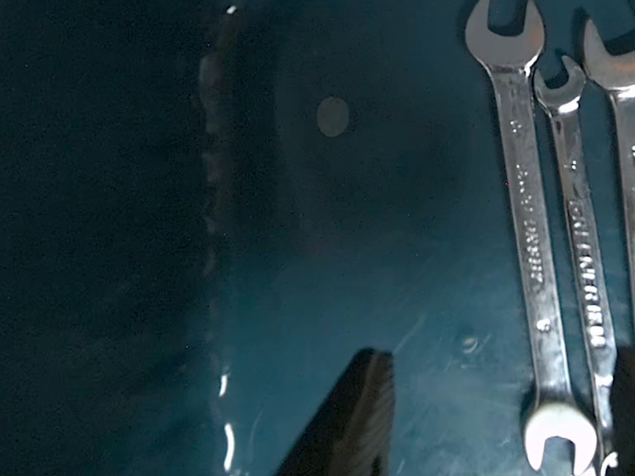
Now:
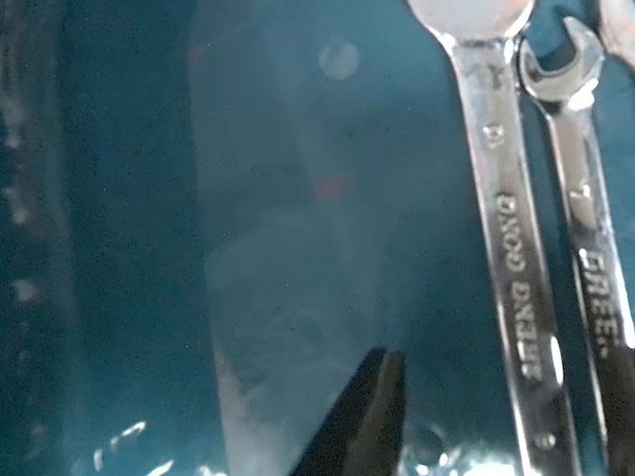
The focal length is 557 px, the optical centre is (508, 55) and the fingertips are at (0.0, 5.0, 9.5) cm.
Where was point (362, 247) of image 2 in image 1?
[427, 199]
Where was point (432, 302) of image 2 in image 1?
[473, 233]
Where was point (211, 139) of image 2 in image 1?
[331, 127]
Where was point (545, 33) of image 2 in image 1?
[549, 65]
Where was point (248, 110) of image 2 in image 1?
[356, 109]
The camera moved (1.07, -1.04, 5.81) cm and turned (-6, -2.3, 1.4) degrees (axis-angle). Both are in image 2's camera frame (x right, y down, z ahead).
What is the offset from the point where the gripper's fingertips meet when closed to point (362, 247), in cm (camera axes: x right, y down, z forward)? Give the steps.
Match in image 1: (427, 199)
Lens distortion: small
Without the rotation = (427, 199) rotated by (6, 2.3, -1.4) degrees = (454, 139)
Shift in y = 139 - 247 = -108 px
Pixels from centre = 139 - 55 = 84 px
Depth = (focal length * move down - pixels from centre * move ahead) / shift = (557 * (-1.04) - 84 * 5.81) / (-108) = (-579.28 - 488.04) / (-108) = -1067.32 / (-108) = 9.9 cm
Right of the camera ~ -2.6 cm
Down from the camera ~ 3.2 cm
From the fingertips = (right, down, depth) - fingertips = (-2.6, 3.2, 9.9) - (0.0, 5.0, 9.5) = (-2.6, -1.8, 0.4) cm
Is that point where the fingertips would close? maybe
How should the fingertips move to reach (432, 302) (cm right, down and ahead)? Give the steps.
Match in image 1: (473, 233)
Lens distortion: small
Without the rotation = (473, 233) rotated by (6, 2.3, -1.4) degrees = (500, 171)
Shift in y = 171 - 302 = -131 px
Pixels from centre = 171 - 55 = 116 px
Depth = (focal length * move down - pixels from centre * move ahead) / shift = (557 * (-1.04) - 116 * 5.81) / (-131) = (-579.28 - 673.96) / (-131) = -1253.24 / (-131) = 9.6 cm
Right of the camera ~ -1.3 cm
Down from the camera ~ 4.0 cm
From the fingertips = (right, down, depth) - fingertips = (-1.3, 4.0, 9.6) - (0.0, 5.0, 9.5) = (-1.3, -1.0, 0.1) cm
Is that point where the fingertips would close? yes
